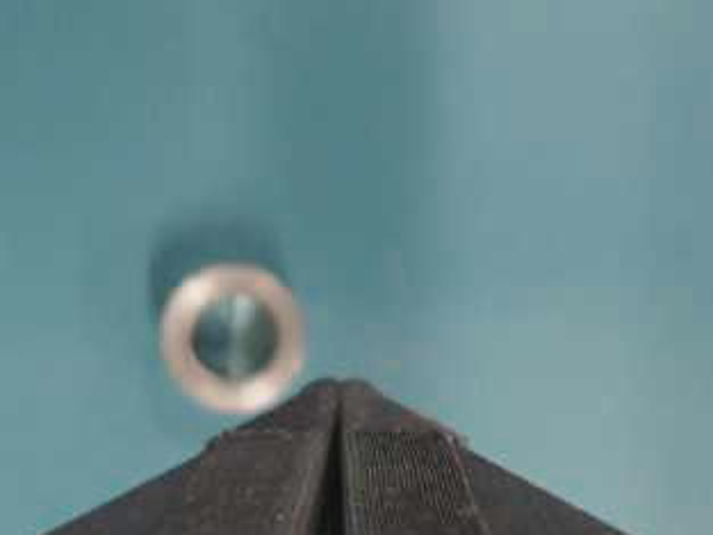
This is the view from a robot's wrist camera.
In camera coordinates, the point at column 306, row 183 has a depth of 23 centimeters.
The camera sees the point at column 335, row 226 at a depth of 23 centimeters.
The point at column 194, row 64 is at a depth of 23 centimeters.
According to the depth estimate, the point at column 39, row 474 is 23 centimeters from the camera.
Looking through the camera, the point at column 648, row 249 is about 23 centimeters away.
